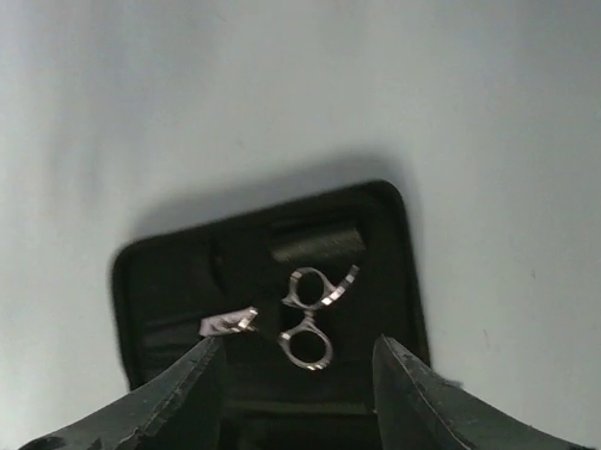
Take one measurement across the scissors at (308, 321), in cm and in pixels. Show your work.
Real span: about 5.4 cm
Edges: (296, 365), (323, 273)
Apparent span = sqrt((323 - 296)^2 + (365 - 273)^2) = 96 px
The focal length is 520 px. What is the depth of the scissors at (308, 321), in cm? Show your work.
Distance = focal length * real span / apparent span = 520 * 5.4 / 96 = 29.2 cm
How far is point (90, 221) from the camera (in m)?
0.399
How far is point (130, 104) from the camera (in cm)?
37.1
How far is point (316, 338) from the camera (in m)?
0.283
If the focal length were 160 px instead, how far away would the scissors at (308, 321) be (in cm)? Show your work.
Distance = focal length * real span / apparent span = 160 * 5.4 / 96 = 9.0 cm
